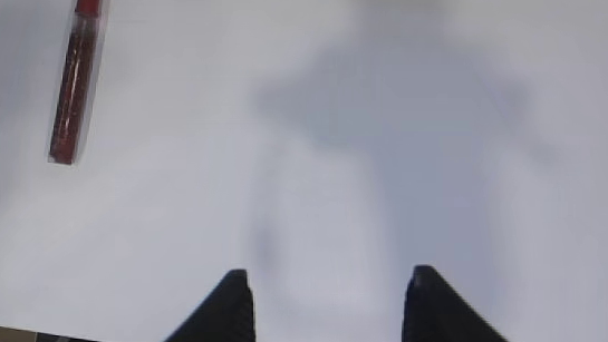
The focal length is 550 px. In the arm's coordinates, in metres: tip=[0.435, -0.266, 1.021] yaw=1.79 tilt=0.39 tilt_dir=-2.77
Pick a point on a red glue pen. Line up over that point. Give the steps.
Red glue pen: pixel (76, 61)
Spot straight below the gripper: (342, 191)
Gap right in the image ≈ -0.170 m
Gap up in the image ≈ 0.084 m
Image right, in the arm's axes = (cos(yaw), sin(yaw)) = (cos(1.79), sin(1.79)) = (-0.217, 0.976)
Image up, in the arm's axes = (-sin(yaw), cos(yaw)) = (-0.976, -0.217)
Move = gap right × image right + gap up × image up = -0.170 × (-0.217, 0.976) + 0.084 × (-0.976, -0.217) = (-0.045, -0.184) m
Target = tip + move = (0.435, -0.266) + (-0.045, -0.184) = (0.390, -0.450) m
Distance to move = √((-0.045)² + (-0.184)²) = 0.189 m
Already lined up (within 0.02 m)? 0.189 ≥ 0.02, so no
